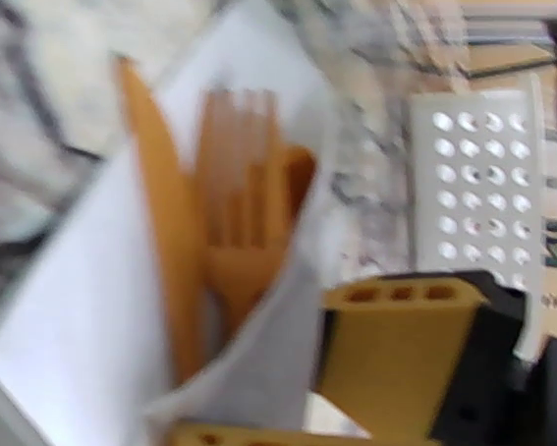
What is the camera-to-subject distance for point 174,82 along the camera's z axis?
0.143 metres

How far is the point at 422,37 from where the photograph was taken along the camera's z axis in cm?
46.3

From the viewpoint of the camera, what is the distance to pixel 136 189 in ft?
0.422

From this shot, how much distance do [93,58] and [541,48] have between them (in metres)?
0.805

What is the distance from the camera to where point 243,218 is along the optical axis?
0.147m

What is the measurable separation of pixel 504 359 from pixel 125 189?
111mm

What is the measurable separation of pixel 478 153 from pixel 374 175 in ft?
0.304

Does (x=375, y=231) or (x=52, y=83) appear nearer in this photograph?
(x=52, y=83)

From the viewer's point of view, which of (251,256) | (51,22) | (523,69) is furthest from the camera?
(523,69)

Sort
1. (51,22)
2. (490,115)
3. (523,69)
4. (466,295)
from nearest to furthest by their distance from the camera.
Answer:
(51,22), (466,295), (490,115), (523,69)

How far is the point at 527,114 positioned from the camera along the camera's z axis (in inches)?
13.55

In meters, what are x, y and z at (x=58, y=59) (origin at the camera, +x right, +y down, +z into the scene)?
(-0.038, -0.030, 0.110)

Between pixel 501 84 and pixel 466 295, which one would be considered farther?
pixel 501 84

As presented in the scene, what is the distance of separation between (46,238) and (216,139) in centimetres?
5.4

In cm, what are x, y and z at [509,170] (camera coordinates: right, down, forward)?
(13.5, -3.2, 35.4)

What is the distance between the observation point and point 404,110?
1.235 feet

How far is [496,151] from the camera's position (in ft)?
1.169

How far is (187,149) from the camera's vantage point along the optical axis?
0.478ft

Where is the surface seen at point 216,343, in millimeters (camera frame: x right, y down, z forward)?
(-15, 28, 154)

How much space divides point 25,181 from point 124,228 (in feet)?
0.089

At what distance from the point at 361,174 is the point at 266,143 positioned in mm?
138

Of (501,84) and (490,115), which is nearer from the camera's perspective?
(490,115)

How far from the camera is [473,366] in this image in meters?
0.172
